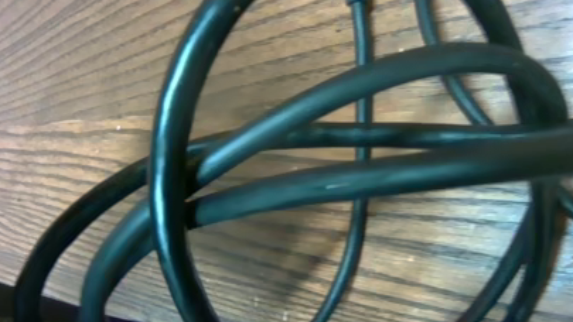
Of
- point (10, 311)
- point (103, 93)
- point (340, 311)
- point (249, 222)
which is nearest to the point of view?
point (10, 311)

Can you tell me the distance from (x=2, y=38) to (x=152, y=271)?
0.194 metres

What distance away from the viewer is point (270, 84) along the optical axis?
154 mm

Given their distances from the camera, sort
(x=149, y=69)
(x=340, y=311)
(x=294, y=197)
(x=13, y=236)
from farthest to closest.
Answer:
(x=13, y=236)
(x=149, y=69)
(x=340, y=311)
(x=294, y=197)

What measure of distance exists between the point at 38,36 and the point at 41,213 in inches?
3.79

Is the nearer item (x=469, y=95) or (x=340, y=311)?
(x=469, y=95)

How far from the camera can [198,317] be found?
74 millimetres

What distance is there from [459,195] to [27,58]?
25.4 cm

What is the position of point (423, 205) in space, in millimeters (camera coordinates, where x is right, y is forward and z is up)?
(36, 118, -12)

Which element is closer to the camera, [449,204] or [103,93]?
[449,204]

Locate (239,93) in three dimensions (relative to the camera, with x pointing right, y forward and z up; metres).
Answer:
(-0.016, 0.163, 0.023)

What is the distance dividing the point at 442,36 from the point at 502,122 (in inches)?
1.11

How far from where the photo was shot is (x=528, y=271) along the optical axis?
0.097 metres

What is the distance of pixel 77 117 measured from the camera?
234mm

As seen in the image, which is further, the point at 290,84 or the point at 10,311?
the point at 290,84

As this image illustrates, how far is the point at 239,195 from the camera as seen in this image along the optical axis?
0.071 m

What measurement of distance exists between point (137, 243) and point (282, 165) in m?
0.073

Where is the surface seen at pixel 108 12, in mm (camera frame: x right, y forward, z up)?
(-80, 220, 67)

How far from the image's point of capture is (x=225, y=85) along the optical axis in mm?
168

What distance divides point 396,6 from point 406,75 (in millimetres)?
63

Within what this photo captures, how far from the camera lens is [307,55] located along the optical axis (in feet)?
0.476

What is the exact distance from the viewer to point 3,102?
289 mm

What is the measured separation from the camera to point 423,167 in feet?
0.194
